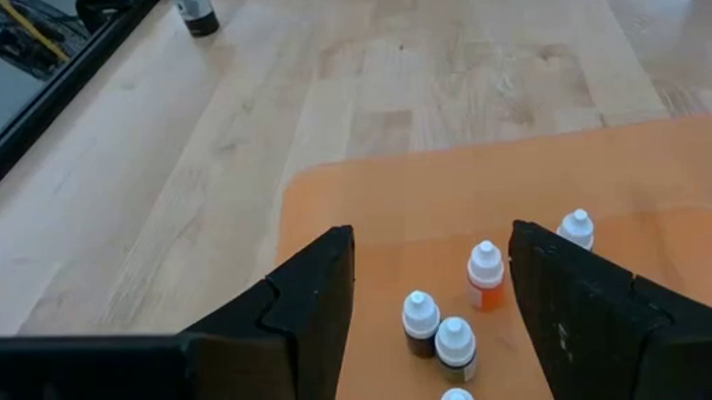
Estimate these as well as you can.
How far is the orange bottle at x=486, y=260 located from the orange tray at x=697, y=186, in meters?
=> 0.156
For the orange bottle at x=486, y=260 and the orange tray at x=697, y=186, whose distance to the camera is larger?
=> orange tray
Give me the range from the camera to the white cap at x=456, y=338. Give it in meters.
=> 0.189
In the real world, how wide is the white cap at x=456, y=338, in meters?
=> 0.017
